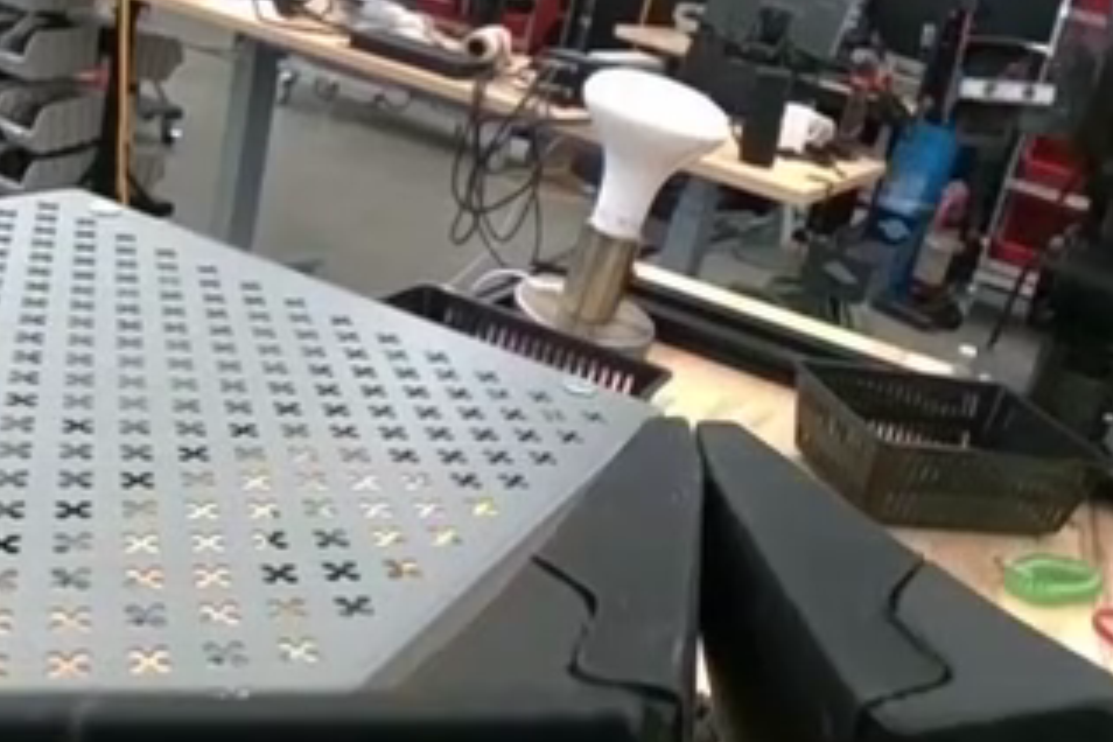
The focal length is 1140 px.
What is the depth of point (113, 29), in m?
2.77
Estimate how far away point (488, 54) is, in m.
2.50
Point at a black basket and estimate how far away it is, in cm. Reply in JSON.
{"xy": [915, 477], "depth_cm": 59.3}
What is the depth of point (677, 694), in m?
0.06
